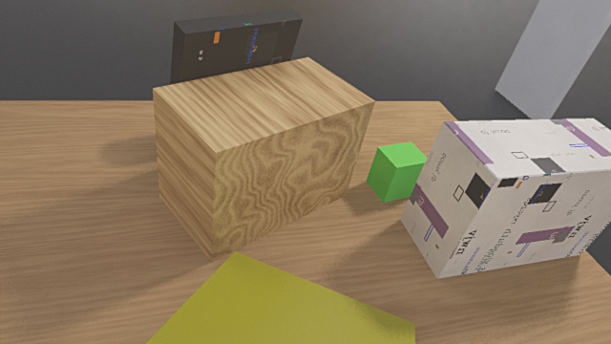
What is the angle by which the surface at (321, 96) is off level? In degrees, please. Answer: 0°.
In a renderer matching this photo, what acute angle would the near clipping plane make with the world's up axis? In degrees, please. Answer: 38°.
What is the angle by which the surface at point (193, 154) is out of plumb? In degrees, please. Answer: 0°.
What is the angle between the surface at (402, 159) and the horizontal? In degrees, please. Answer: 0°.
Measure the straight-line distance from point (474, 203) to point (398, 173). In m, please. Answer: 0.09 metres.
